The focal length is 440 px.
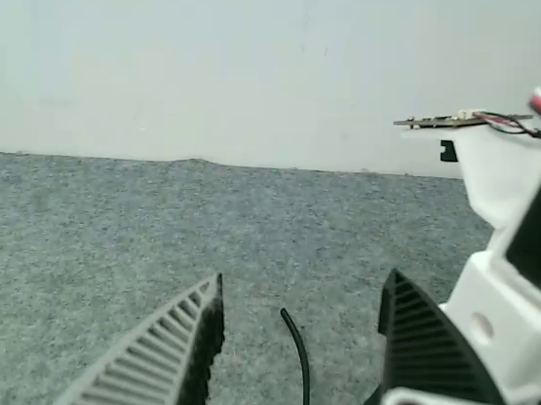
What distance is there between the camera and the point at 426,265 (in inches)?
13.92

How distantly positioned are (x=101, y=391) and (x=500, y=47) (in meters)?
0.44

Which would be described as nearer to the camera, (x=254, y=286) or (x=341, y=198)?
(x=254, y=286)

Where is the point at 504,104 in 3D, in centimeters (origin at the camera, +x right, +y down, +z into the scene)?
(23.0, -9.6, 43.6)

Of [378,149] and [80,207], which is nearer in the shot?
[80,207]

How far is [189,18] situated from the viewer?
1.320 feet

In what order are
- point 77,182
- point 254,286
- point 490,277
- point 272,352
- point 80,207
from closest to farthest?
point 490,277
point 272,352
point 254,286
point 80,207
point 77,182

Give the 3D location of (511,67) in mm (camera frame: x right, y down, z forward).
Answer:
(226, -127, 416)

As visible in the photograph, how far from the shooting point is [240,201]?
42.1 cm

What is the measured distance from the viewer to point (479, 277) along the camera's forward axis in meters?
0.14

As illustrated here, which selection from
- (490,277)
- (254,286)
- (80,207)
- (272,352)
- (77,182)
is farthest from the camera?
(77,182)

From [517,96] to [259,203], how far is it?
0.892 feet

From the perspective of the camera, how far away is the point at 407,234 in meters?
0.39

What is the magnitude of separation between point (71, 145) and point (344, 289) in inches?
13.09

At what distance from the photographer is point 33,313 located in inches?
11.70

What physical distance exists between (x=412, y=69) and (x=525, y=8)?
0.10 m

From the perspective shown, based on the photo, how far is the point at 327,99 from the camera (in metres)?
0.44

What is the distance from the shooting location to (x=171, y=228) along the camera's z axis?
381 millimetres

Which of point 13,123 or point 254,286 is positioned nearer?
point 254,286

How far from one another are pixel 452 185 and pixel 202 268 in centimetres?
27.8

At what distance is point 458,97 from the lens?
17.09 inches

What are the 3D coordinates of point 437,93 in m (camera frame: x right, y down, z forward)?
(0.163, -0.106, 0.433)

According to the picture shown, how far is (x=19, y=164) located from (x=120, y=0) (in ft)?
0.66
